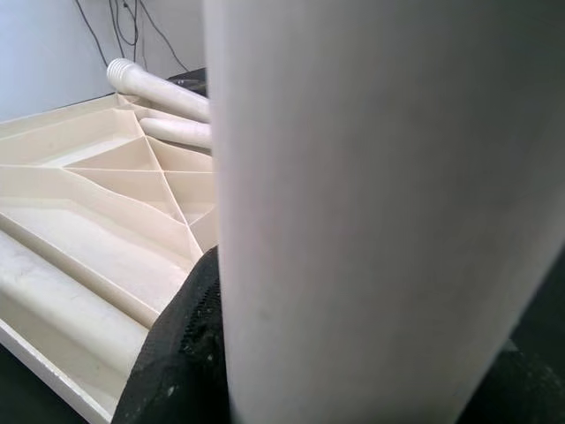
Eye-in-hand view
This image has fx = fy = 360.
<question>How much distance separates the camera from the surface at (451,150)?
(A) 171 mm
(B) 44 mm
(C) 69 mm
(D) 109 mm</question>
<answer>(B)</answer>
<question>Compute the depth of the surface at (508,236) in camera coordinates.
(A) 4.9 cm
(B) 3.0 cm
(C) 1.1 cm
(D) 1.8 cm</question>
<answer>(A)</answer>
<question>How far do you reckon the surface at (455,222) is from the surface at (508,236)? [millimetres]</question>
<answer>8 mm</answer>
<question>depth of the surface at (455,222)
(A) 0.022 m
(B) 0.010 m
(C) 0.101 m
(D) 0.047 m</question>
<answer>(D)</answer>
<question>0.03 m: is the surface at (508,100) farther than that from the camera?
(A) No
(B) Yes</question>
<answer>(B)</answer>
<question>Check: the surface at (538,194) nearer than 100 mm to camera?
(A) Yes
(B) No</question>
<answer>(A)</answer>
